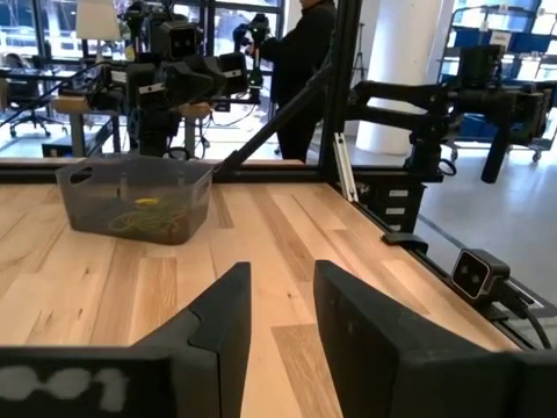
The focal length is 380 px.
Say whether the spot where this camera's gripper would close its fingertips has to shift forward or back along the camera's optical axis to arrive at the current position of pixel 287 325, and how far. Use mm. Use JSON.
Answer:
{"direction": "forward", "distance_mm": 252}

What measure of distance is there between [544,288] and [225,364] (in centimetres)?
247.4

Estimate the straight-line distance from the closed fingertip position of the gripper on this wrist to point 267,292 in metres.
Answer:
0.31

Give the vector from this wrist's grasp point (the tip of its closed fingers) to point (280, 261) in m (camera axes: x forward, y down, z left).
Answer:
(0.370, 0.047, 0.001)

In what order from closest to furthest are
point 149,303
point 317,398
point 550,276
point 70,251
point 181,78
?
point 317,398 → point 149,303 → point 70,251 → point 181,78 → point 550,276

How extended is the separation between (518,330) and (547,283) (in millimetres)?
2125

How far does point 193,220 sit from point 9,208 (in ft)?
1.01

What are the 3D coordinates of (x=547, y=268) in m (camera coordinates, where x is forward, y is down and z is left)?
(2.265, 0.347, -1.548)

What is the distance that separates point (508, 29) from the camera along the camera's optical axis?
4.03m

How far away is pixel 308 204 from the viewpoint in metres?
0.68

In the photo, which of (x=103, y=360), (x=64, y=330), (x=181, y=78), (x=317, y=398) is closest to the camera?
(x=103, y=360)

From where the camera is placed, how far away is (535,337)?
392 millimetres

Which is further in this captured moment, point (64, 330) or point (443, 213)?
point (443, 213)

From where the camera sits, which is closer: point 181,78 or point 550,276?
point 181,78

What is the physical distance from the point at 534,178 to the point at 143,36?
14.789 ft

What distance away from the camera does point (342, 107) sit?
76.0 cm

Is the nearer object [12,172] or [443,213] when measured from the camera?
[12,172]

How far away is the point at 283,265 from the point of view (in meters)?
0.47

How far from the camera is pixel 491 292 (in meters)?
0.41

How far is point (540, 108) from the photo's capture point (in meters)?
0.64

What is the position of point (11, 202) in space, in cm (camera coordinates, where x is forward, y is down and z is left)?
(57.5, -1.0, 43.3)

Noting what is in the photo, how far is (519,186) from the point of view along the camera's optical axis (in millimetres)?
3754

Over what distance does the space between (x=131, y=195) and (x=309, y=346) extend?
290 mm

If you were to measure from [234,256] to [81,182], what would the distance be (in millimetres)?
221

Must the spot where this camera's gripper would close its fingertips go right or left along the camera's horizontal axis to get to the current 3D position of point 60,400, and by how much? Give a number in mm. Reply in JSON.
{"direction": "left", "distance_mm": 23}

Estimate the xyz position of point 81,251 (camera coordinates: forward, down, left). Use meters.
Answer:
(0.456, 0.053, 0.249)

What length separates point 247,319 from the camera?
87mm
